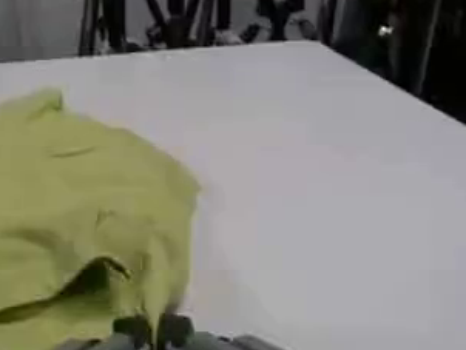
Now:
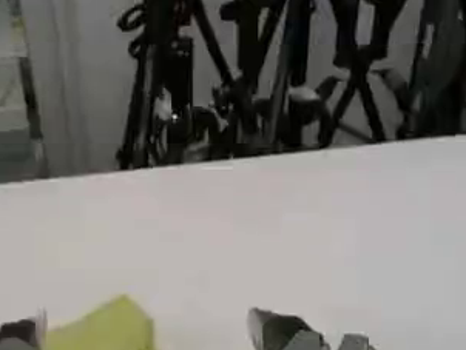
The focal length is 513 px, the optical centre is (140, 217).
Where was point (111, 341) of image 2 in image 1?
[15, 129]
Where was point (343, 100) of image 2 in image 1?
hidden
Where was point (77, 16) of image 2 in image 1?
out of view
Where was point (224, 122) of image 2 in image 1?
hidden
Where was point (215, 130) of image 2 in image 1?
hidden
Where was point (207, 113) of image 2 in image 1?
[140, 49]
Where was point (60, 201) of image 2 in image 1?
out of view
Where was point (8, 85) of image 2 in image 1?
out of view
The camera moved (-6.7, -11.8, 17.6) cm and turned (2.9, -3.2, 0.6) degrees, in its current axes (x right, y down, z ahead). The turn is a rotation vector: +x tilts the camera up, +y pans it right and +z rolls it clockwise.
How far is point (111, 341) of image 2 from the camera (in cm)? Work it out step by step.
In image 1: (15, 129)
Lens distortion: small
Corrected for the turn = (15, 129) rotated by (-2.9, 3.2, -0.6) degrees = (45, 158)
Parallax in y = 158 − 341 = -183 px
Pixels from centre = 158 − 217 = -59 px
Depth = (focal length × move down − pixels from centre × move ahead) ÷ parallax = (513 × (-11.8) − (-59) × 17.6) ÷ (-183) = (-6053.4 − (-1038.4)) ÷ (-183) = -5015 ÷ (-183) = 27.4 cm
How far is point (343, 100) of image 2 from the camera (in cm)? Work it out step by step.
In image 1: hidden, so can't triangulate
Depth by eye ≈ 116.8 cm
